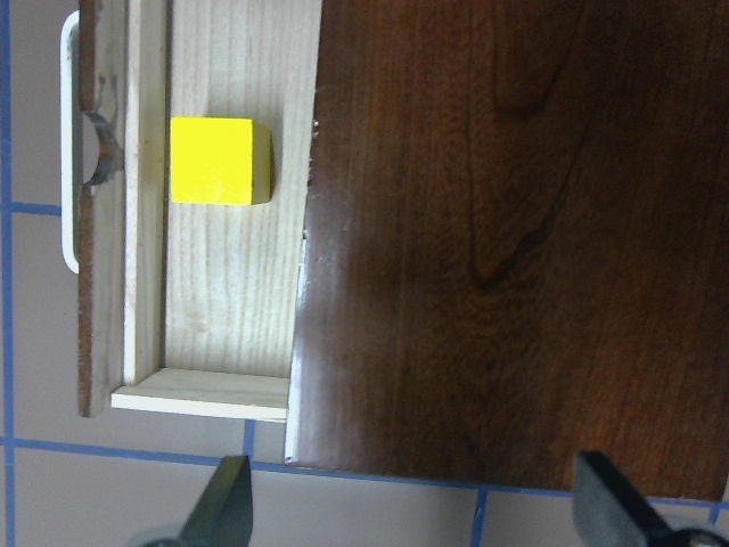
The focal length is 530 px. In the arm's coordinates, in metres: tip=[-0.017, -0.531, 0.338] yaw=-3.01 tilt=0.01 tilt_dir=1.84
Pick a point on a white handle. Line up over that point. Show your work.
White handle: at (72, 173)
Spot straight below the gripper: (391, 351)
Gap right in the picture: about -0.199 m
Gap up in the picture: about 0.105 m
Picture right, in the arm's axes = (cos(yaw), sin(yaw)) = (cos(-3.01), sin(-3.01)) = (-0.991, -0.131)
Picture up, in the arm's axes = (-sin(yaw), cos(yaw)) = (0.131, -0.991)
Move = gap right * picture right + gap up * picture up = -0.199 * (-0.991, -0.131) + 0.105 * (0.131, -0.991) = (0.211, -0.078) m
Goal = tip + move = (-0.017, -0.531) + (0.211, -0.078) = (0.194, -0.609) m
Distance to move = sqrt(0.211^2 + (-0.078)^2) = 0.225 m
Already lined up (within 0.02 m)? 0.225 >= 0.02, so no
